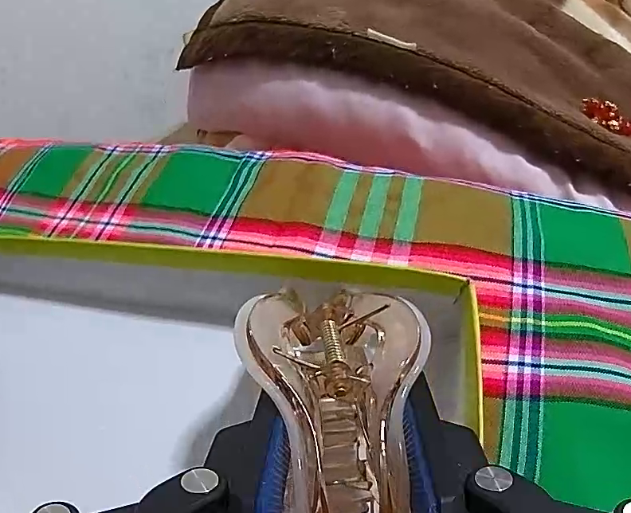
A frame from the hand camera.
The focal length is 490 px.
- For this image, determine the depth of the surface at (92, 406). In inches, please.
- approximately 7 inches
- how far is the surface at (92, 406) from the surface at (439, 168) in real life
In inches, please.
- approximately 10 inches
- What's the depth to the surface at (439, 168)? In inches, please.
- approximately 12 inches
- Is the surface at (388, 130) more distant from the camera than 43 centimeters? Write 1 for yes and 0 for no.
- 0
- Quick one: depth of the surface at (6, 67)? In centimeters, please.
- approximately 74 centimeters
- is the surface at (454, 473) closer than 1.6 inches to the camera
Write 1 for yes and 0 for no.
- 0
